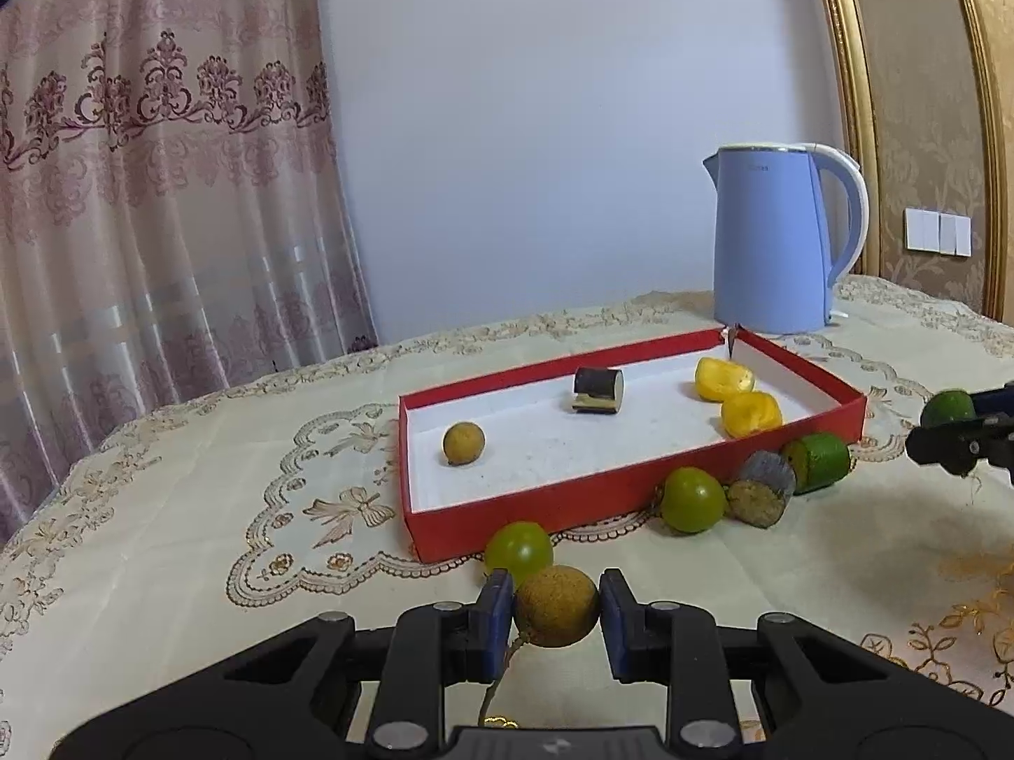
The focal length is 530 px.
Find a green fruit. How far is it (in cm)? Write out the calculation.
Position in the image: (693, 500)
Opposite edges: (660, 500), (726, 500)
Span in the image = 726 - 660 = 66 px
Actual span ≈ 3.6 cm
Distance = focal length × actual span / span in the image = 530 × 3.6 / 66 = 28.9 cm
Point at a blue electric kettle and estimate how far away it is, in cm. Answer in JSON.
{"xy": [775, 270], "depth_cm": 54.8}
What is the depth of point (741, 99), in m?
0.934
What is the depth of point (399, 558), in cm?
28.7
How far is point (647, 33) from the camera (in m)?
0.929
